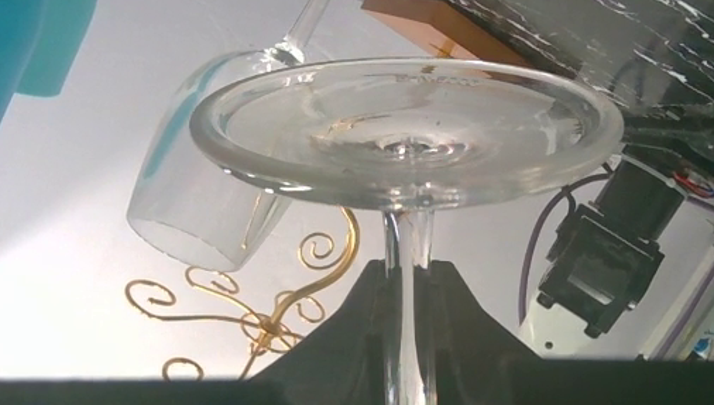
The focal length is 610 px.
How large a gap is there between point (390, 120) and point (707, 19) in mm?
107

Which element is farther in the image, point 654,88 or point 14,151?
point 14,151

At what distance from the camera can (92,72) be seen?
89.1cm

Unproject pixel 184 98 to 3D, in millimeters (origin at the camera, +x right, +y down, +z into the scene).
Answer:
(-75, -46, 278)

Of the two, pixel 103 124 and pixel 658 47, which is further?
pixel 103 124

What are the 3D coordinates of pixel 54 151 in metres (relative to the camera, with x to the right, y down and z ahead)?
(-0.427, -0.073, 0.915)

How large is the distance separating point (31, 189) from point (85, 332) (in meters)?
0.221

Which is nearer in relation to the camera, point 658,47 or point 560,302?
point 658,47

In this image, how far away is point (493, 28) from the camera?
39.6cm

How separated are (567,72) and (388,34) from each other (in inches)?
18.26

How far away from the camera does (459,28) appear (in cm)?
40.8

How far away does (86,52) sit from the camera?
88.8cm

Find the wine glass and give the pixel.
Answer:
(407, 129)

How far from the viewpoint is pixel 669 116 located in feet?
1.143

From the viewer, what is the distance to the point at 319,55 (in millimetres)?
844

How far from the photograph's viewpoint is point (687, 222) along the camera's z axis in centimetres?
78.3

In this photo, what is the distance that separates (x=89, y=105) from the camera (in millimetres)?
898

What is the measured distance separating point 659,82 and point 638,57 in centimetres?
2.9
